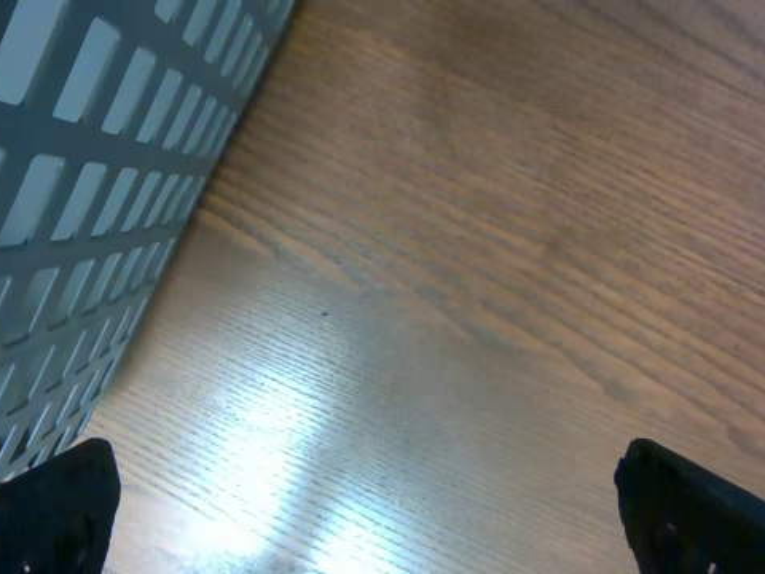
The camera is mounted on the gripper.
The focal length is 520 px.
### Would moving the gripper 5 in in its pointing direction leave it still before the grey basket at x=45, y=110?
No

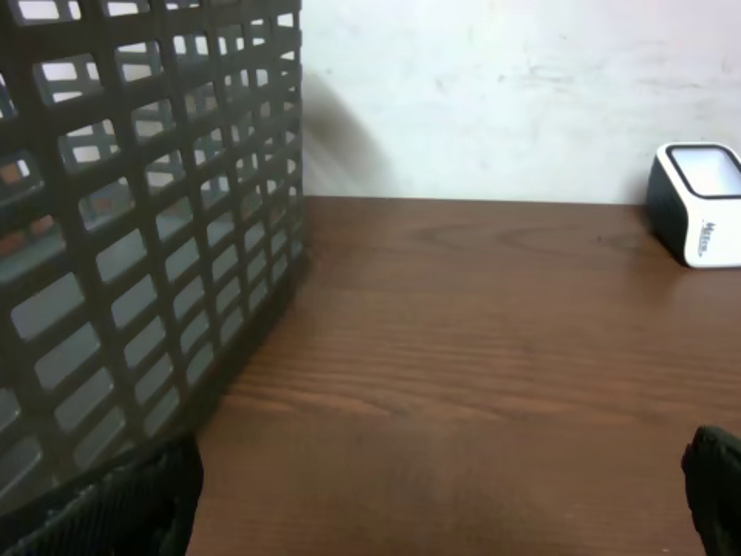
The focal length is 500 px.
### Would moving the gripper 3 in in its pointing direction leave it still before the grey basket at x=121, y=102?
Yes

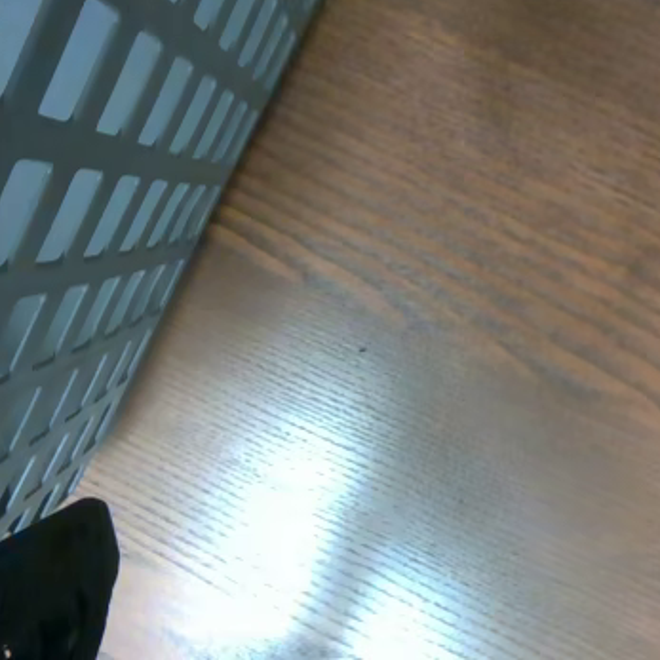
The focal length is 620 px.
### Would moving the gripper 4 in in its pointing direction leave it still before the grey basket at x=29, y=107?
No

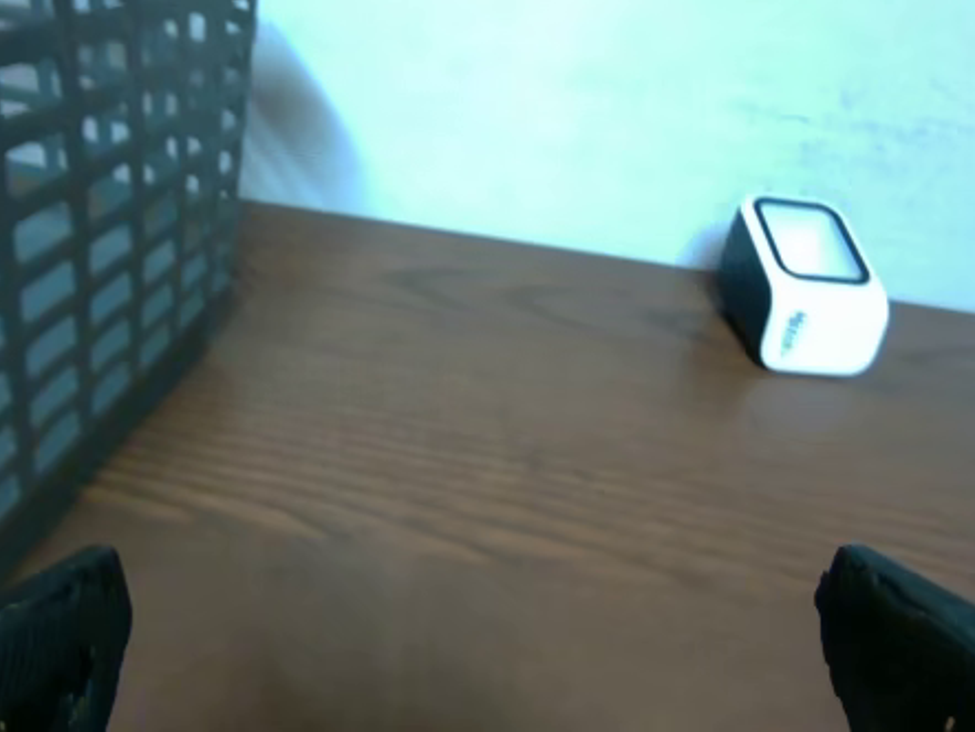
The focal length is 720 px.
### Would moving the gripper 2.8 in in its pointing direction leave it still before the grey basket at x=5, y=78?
Yes

